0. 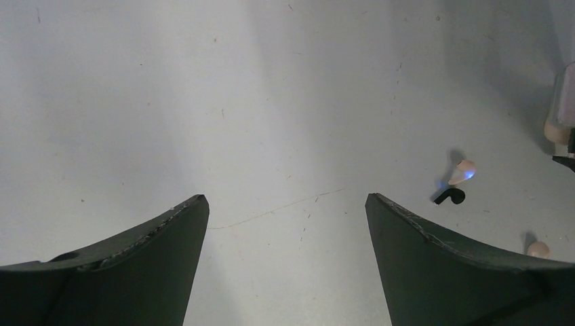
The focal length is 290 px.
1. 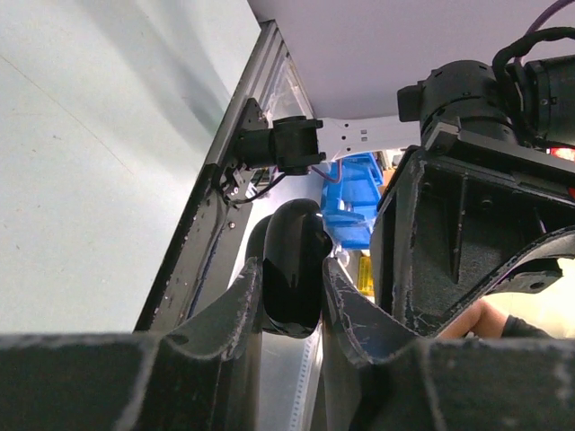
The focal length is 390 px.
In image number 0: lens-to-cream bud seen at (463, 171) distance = 30.4 centimeters
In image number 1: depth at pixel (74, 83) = 39.2 centimeters
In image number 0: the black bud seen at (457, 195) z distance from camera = 30.7 centimeters
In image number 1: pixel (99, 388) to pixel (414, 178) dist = 15.8 centimeters
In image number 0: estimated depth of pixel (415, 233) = 9.1 centimeters
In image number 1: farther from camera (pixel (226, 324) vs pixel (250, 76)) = pixel (250, 76)
